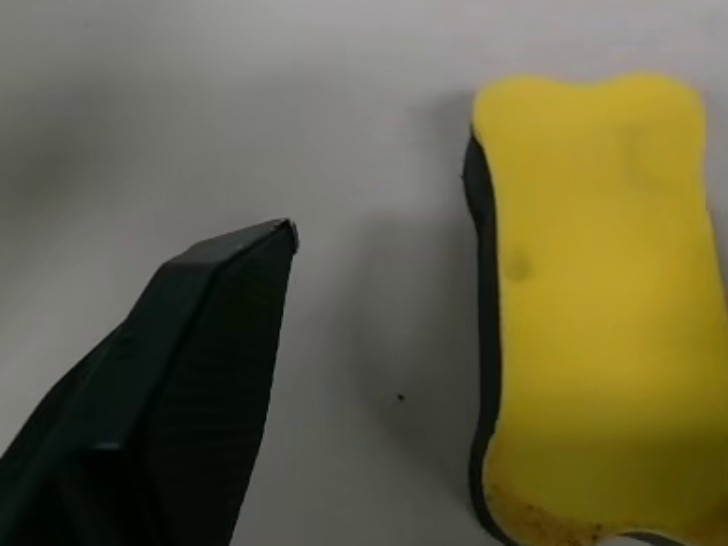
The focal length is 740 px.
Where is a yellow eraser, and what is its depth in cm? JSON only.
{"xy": [618, 423], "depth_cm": 9.7}
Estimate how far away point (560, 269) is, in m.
0.107
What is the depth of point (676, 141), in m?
0.119
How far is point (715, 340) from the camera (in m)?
0.103
